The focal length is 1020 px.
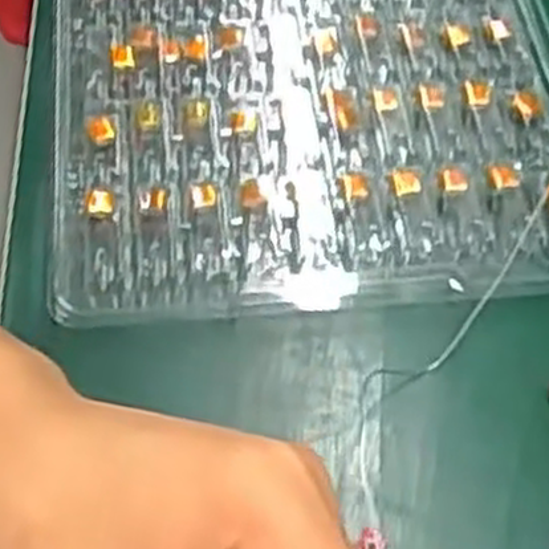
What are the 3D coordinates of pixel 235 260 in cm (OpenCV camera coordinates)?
(-1.4, -0.5, 35.1)

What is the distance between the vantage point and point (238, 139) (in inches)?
14.74

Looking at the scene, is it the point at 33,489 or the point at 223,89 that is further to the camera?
the point at 223,89

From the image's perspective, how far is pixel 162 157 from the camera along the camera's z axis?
370 millimetres

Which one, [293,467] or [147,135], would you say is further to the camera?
[147,135]

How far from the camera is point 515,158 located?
375mm

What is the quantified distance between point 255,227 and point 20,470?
138mm

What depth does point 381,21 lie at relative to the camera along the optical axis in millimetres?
411

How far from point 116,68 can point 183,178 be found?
0.055 meters

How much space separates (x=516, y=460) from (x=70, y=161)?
0.601ft

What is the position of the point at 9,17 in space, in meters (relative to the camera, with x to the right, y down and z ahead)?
(-0.363, -0.351, 1.357)

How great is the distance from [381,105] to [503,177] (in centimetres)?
5.3

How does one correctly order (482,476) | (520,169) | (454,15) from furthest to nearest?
(454,15) > (520,169) > (482,476)

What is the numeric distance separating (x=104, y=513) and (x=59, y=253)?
0.136m

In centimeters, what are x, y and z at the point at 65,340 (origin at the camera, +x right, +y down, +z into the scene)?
(-6.8, 2.1, 33.5)

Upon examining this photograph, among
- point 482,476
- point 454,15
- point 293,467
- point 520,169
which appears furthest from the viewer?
point 454,15

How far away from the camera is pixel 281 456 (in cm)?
23.7

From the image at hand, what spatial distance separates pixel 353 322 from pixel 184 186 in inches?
3.05

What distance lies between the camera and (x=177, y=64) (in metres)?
0.391

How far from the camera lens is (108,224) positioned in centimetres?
35.7

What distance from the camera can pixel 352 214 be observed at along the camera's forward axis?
0.361m

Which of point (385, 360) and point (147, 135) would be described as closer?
point (385, 360)

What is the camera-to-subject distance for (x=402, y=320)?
34.5 cm
